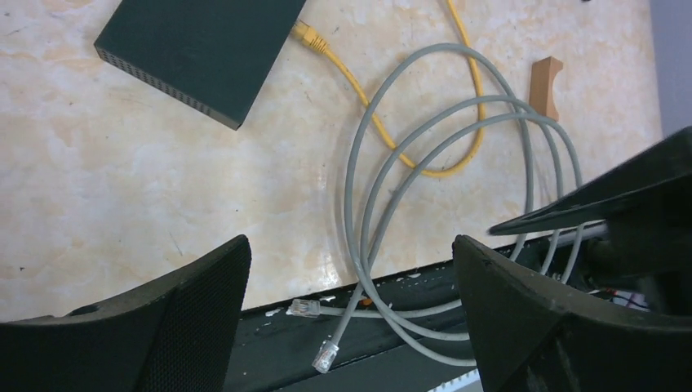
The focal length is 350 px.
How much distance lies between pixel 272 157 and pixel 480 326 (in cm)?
21.7

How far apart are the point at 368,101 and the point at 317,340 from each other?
0.707ft

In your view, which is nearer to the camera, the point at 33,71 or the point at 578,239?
the point at 33,71

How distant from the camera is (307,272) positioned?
11.79 inches

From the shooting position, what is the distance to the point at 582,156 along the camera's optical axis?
0.481 metres

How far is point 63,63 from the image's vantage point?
0.228m

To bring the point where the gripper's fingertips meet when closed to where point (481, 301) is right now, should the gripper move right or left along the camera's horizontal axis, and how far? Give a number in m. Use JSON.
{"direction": "right", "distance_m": 0.042}

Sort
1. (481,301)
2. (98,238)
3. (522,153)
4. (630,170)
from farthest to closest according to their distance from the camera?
(522,153) → (98,238) → (630,170) → (481,301)

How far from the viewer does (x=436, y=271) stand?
0.358m

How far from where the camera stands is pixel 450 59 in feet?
1.245

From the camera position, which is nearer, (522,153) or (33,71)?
(33,71)

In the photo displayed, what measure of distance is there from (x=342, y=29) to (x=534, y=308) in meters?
0.303

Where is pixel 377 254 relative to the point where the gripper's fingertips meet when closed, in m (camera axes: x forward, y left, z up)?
(0.183, -0.024, -0.035)

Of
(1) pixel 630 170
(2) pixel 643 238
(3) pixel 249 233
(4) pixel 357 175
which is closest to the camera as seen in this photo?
(1) pixel 630 170

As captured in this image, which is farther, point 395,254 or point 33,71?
point 395,254

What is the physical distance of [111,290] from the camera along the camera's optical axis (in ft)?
0.775

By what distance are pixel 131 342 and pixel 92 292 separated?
21.2cm

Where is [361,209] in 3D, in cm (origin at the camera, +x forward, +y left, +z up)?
(32.5, -0.9, -1.2)

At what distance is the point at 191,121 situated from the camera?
262mm

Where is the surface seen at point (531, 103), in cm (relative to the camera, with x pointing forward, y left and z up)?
(43.2, -22.2, 11.4)

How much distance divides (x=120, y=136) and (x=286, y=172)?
120 mm

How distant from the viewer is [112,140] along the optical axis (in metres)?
0.239

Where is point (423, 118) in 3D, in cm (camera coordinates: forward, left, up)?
(36.0, -7.3, 7.9)

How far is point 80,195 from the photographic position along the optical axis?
23.0 centimetres

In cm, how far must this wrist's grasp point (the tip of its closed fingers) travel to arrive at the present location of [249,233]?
15.3

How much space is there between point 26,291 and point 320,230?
0.651 ft

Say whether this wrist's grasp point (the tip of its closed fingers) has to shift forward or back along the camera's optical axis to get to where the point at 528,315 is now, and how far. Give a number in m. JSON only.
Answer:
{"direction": "back", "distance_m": 0.065}
